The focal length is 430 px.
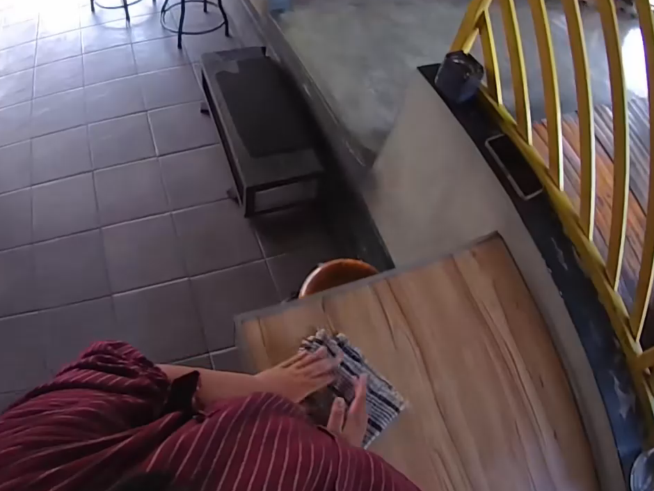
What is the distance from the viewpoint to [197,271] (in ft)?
5.08

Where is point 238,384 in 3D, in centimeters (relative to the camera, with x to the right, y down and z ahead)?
(-11.1, 18.8, 54.6)

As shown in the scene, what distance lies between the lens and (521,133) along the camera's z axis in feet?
3.17

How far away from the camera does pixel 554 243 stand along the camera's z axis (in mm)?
866

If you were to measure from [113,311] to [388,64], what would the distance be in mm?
1548

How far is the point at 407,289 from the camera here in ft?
2.68

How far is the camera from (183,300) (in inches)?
58.19

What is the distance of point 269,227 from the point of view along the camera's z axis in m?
1.74

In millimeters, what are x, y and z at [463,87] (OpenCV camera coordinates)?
(349, -367, 957)

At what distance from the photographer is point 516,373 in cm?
79.4

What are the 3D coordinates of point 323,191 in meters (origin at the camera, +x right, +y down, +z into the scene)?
(-0.012, -0.223, 1.759)

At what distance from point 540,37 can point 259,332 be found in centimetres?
85.6

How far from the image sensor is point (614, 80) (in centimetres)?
67.2

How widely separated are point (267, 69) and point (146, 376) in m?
1.77

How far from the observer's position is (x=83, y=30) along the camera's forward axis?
7.072 ft

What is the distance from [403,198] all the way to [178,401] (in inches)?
42.53
